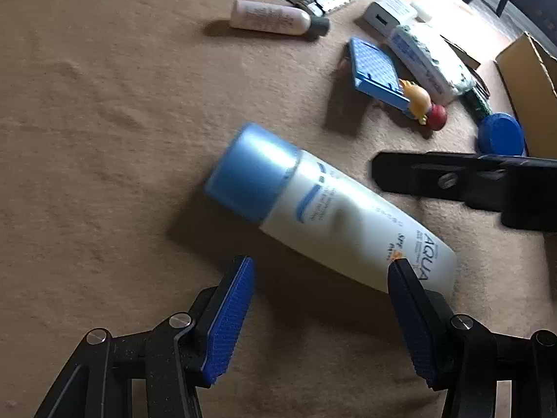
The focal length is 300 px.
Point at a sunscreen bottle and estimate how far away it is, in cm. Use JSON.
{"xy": [330, 211], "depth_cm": 13.1}
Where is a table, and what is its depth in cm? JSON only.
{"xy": [75, 142], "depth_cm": 11.7}
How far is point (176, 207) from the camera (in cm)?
13.1
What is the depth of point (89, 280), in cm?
10.1
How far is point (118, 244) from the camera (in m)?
0.113
